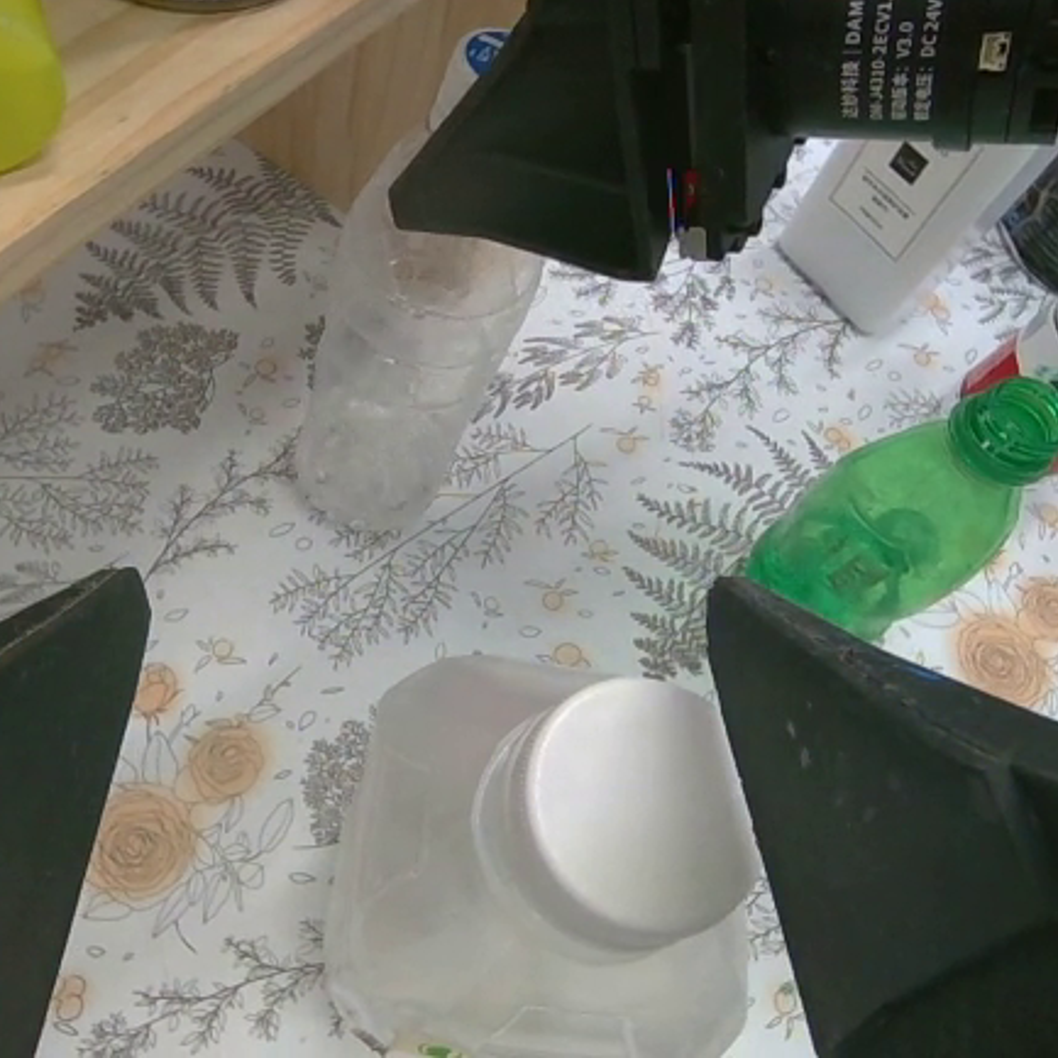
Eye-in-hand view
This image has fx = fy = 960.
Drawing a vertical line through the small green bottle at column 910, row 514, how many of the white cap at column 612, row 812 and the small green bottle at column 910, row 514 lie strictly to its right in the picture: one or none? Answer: None
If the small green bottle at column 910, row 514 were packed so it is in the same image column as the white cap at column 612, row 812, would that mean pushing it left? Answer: Yes
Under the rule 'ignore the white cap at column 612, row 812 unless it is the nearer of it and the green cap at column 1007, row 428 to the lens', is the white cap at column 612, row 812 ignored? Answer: No
